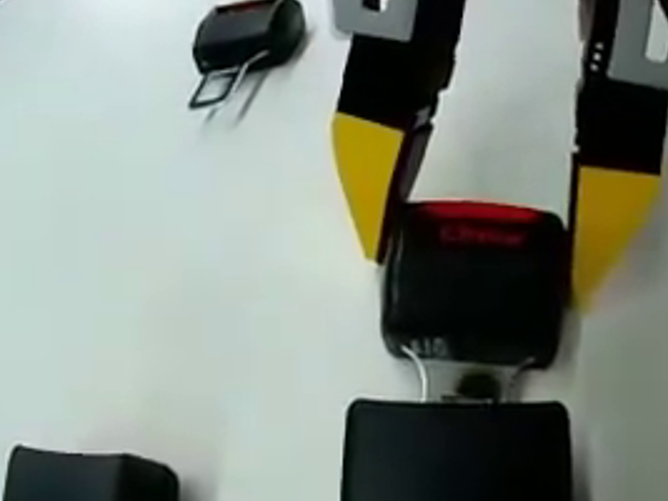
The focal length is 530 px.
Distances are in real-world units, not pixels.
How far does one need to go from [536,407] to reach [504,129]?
0.13 metres

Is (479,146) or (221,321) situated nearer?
(221,321)

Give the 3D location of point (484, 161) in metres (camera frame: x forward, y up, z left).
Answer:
(0.192, 0.035, -0.054)

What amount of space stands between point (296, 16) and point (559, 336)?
216 millimetres

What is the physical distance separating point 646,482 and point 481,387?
2.10 inches

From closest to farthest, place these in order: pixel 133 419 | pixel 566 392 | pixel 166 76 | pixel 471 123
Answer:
pixel 566 392 → pixel 133 419 → pixel 471 123 → pixel 166 76

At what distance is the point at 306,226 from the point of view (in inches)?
7.43

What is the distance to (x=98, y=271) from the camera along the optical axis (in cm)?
20.1

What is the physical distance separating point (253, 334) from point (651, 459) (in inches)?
4.92

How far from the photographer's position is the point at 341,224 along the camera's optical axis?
186 millimetres

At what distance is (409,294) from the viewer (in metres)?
0.14

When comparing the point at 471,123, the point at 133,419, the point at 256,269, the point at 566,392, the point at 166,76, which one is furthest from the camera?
the point at 166,76

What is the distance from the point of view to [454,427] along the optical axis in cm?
10.2

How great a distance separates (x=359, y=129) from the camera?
145 millimetres

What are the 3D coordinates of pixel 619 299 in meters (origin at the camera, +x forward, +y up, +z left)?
(0.147, -0.012, -0.088)

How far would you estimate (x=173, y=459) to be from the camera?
147 millimetres

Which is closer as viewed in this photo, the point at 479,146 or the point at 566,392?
the point at 566,392

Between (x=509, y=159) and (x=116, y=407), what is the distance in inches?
6.46

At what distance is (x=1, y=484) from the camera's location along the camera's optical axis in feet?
0.51

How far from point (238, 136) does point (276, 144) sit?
0.02m

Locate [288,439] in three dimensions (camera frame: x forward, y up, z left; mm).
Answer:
(143, -52, 14)

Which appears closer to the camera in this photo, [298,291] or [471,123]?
[298,291]

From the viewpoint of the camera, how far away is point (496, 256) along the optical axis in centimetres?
13.8
